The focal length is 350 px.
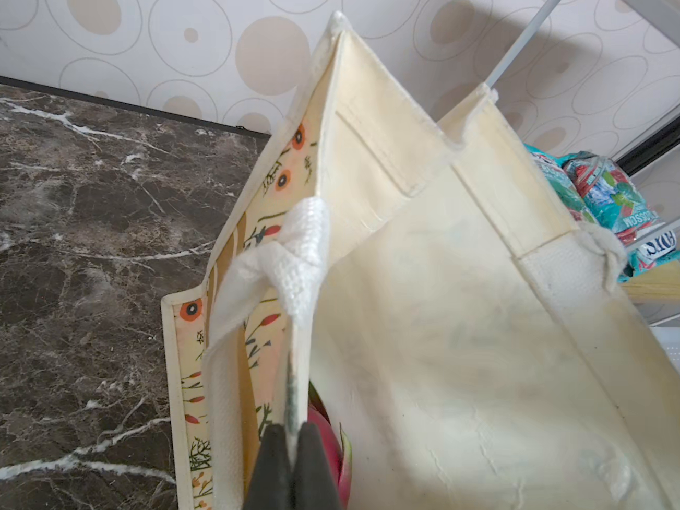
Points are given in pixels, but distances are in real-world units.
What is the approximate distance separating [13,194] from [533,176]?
0.452 metres

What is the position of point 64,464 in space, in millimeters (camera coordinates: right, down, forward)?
(-211, 151, 242)

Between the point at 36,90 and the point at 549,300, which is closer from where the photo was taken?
the point at 549,300

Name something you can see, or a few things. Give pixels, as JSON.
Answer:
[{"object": "pink dragon fruit", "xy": [326, 435]}]

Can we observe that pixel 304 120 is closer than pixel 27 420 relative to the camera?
Yes

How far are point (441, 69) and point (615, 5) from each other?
0.232m

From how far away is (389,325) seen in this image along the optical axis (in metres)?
0.257

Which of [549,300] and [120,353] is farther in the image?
[120,353]

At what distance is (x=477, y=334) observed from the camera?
23.0cm

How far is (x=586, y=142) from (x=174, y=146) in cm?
77.3

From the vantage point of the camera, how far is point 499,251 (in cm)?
20.9

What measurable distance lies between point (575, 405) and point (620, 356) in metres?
0.034

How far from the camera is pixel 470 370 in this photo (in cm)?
23.8

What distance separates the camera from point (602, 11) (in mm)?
540

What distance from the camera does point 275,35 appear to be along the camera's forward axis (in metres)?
0.452

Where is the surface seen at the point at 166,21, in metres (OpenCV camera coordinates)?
(-0.217, -0.273, 0.402)

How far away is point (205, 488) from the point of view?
279mm

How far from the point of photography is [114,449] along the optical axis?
0.858 feet
